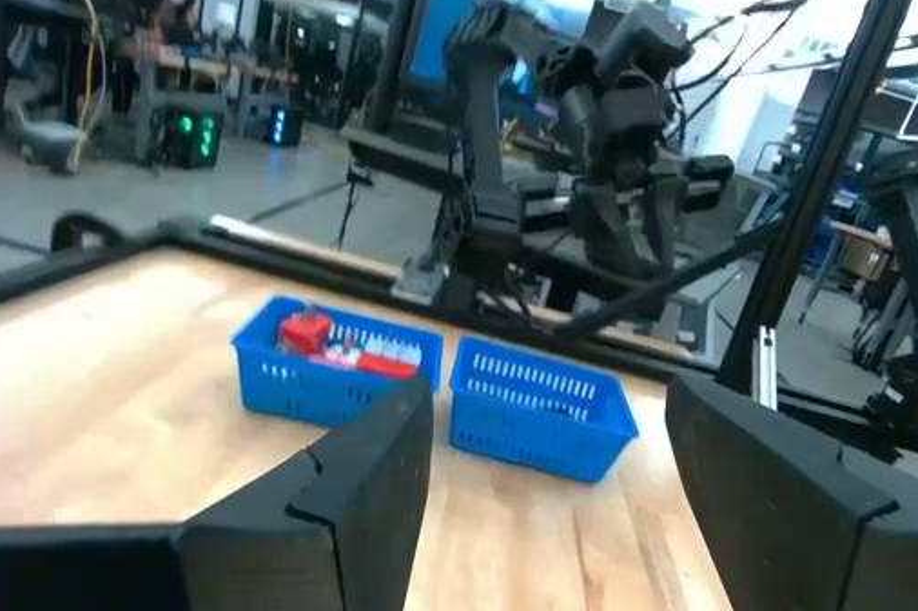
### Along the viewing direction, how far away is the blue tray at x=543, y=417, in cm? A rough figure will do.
Roughly 43 cm.

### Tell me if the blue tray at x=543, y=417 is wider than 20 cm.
Nope.

